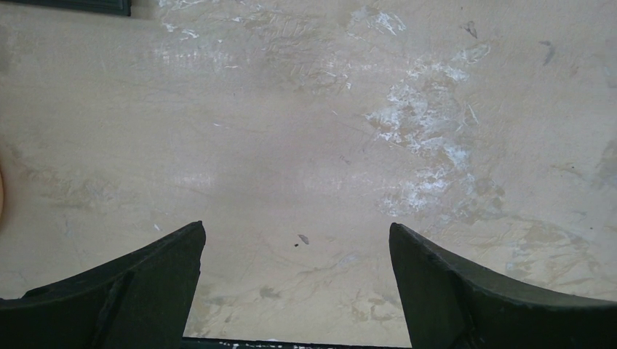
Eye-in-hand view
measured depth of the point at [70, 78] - 26.0 centimetres
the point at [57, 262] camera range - 32.2 centimetres
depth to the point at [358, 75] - 26.3 centimetres
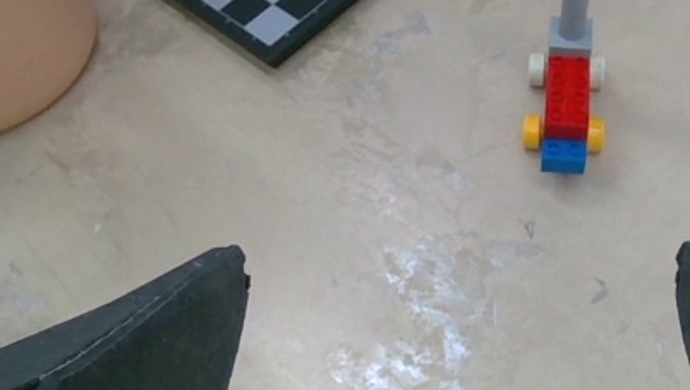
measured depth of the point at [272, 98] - 65.5 centimetres
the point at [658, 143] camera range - 55.9 centimetres
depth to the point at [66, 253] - 61.1 centimetres
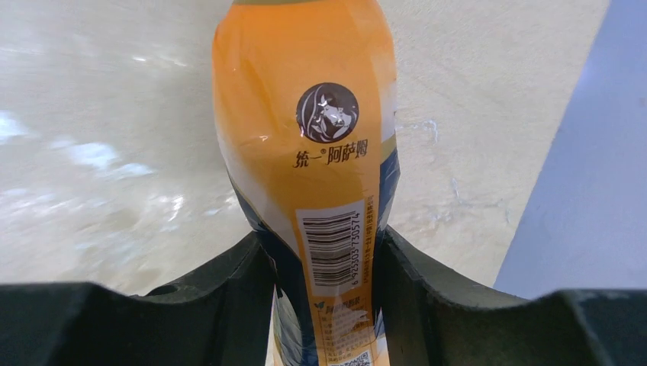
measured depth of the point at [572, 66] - 22.2 centimetres
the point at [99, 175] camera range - 16.0 centimetres
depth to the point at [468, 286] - 7.7 centimetres
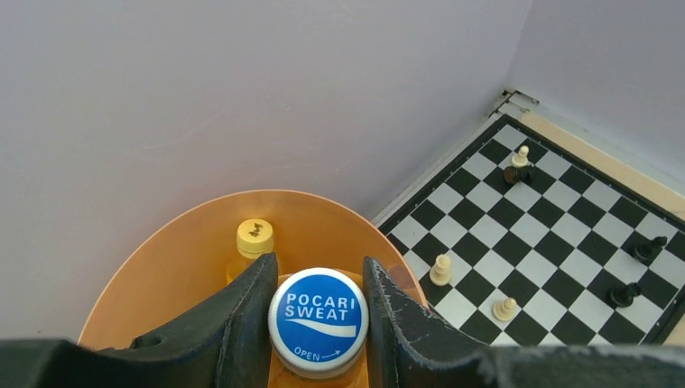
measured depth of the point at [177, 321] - 8.6 centimetres
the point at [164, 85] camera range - 24.0 centimetres
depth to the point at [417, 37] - 39.6 centimetres
